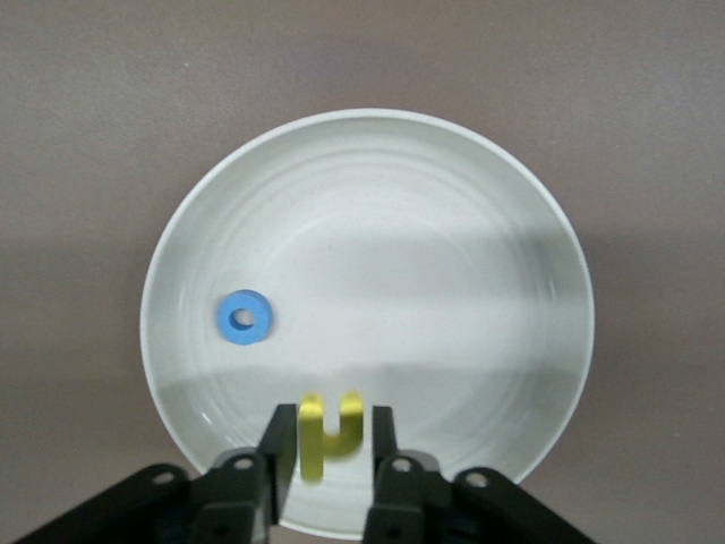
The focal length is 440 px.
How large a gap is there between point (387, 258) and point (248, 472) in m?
0.115

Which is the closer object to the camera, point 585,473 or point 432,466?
point 432,466

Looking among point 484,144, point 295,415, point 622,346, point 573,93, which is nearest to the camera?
point 295,415

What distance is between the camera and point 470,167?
0.185 m

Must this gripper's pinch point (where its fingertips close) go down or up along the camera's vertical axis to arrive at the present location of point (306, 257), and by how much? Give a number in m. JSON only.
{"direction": "up", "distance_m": 0.067}

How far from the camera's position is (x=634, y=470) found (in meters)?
0.237

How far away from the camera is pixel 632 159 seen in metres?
0.205

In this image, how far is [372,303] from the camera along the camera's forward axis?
0.684 ft

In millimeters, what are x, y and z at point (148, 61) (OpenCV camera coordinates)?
(-95, -93, 190)

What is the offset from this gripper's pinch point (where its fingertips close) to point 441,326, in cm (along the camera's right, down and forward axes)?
(4.7, -3.4, 4.8)

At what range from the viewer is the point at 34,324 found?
0.212 meters

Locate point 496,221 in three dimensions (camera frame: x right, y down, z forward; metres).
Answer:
(0.059, -0.024, 0.197)

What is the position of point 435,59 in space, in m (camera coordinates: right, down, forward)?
(0.031, -0.095, 0.194)

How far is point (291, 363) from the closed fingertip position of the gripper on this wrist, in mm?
57

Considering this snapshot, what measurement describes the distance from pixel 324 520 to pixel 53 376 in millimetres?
154

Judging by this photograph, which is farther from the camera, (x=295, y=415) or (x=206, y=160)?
(x=206, y=160)

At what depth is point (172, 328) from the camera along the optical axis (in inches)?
7.73

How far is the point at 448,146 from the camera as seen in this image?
181 millimetres

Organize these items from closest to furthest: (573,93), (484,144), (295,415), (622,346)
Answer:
(295,415) → (484,144) → (573,93) → (622,346)

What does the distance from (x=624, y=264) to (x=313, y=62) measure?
17.6 centimetres

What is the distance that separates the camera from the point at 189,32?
0.189 metres

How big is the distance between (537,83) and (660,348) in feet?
0.484

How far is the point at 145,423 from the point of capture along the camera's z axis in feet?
0.737

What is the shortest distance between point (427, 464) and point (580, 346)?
0.285 feet

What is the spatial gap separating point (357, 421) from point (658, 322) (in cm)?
16.8

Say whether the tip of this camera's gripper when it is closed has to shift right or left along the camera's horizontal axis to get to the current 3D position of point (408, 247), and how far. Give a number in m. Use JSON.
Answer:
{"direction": "right", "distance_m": 0.031}

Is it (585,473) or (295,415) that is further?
(585,473)
